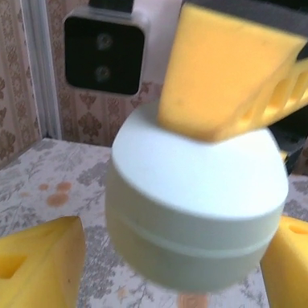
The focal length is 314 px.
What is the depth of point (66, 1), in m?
0.725
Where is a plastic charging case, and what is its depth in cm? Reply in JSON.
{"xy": [194, 219], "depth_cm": 6.1}
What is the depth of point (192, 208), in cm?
6.1
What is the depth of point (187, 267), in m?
0.066
